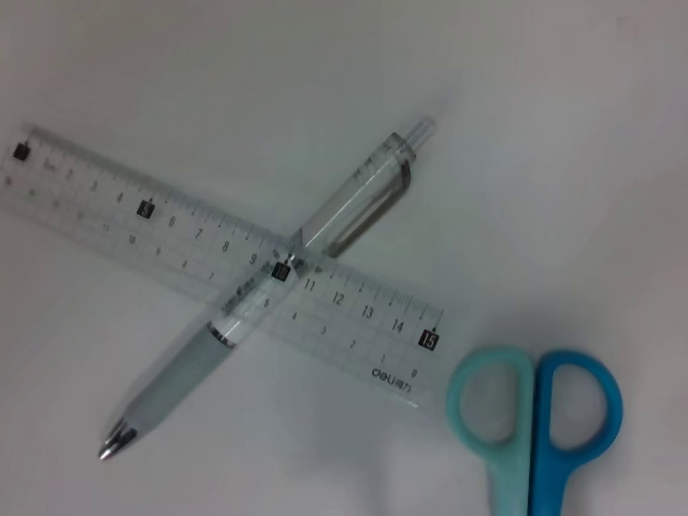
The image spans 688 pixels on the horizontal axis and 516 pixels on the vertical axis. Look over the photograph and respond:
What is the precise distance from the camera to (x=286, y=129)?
0.21m

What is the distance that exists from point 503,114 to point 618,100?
3.5 centimetres

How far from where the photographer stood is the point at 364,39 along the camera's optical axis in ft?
0.70

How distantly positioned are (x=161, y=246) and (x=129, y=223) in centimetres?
1.4

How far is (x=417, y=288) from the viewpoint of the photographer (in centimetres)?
20.9

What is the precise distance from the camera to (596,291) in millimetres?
204

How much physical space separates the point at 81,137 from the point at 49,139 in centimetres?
1.1

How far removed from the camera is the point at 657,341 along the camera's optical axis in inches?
7.96

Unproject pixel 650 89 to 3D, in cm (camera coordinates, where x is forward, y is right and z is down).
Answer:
(20.5, 9.3, -5.3)

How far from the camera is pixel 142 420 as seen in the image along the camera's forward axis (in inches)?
8.14

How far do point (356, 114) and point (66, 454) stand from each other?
0.479ft

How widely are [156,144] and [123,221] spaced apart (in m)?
0.03

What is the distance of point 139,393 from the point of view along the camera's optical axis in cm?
21.2

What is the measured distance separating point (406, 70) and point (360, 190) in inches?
1.70

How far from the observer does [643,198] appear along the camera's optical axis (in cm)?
20.4

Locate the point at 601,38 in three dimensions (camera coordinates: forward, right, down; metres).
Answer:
(0.207, 0.079, -0.070)

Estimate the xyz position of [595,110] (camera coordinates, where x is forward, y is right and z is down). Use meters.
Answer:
(0.207, 0.077, -0.047)

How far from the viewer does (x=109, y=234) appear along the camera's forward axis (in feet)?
0.71
